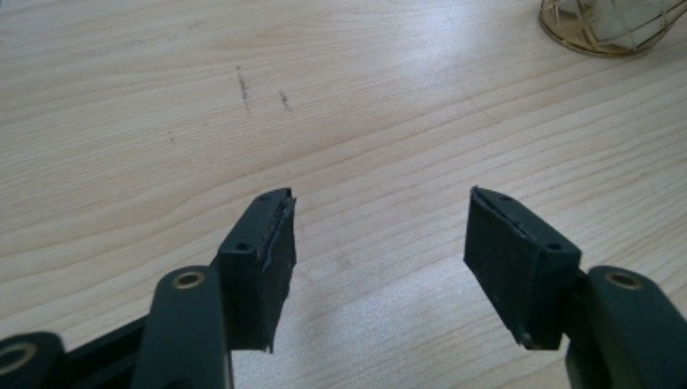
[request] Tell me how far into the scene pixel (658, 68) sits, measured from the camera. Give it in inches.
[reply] around 7.8 in
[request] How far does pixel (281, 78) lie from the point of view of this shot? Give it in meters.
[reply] around 0.206 m
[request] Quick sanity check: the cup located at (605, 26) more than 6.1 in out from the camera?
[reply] yes
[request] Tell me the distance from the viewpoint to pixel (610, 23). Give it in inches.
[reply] around 7.9 in
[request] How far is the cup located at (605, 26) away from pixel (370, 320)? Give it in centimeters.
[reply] around 21.5 cm
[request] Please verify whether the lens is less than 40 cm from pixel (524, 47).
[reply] yes
